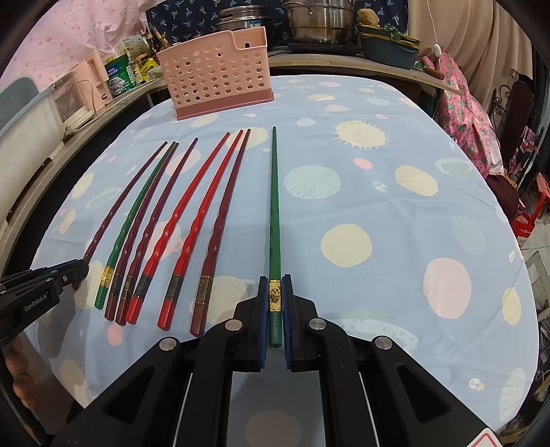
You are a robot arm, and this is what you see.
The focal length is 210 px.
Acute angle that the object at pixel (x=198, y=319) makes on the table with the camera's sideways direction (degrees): 81 deg
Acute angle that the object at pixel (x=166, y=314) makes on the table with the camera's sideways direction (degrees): 72 deg
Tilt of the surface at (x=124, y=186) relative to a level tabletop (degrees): 0 deg
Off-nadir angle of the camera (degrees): 39 deg
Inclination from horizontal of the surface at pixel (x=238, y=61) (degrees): 89 deg
